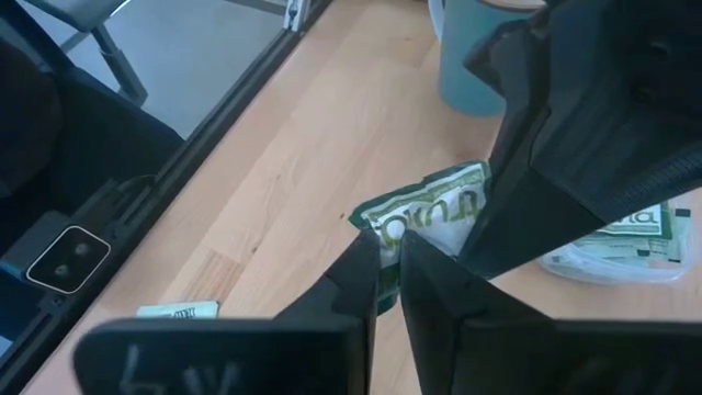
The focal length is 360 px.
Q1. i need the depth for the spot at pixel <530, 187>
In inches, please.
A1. That's 4.0 inches.

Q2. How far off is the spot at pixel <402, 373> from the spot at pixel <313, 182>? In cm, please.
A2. 16.9 centimeters or so.

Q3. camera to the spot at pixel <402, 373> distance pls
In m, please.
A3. Roughly 0.239 meters.

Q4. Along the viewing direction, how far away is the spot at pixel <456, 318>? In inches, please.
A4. Close to 2.4 inches.

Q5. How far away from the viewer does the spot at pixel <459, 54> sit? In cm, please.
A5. Around 30.0 centimeters.

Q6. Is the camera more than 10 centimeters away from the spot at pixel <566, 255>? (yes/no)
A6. yes

